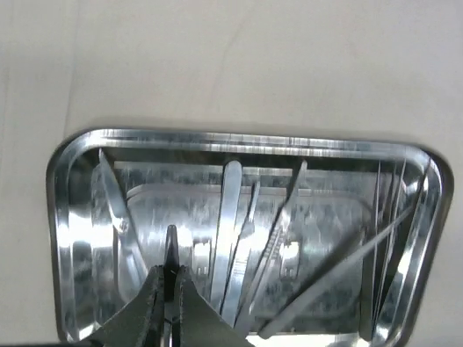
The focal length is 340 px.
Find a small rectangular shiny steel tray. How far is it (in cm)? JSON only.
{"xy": [343, 285], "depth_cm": 23.6}
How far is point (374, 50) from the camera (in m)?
0.192
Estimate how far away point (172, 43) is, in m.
0.186
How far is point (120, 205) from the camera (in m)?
0.212
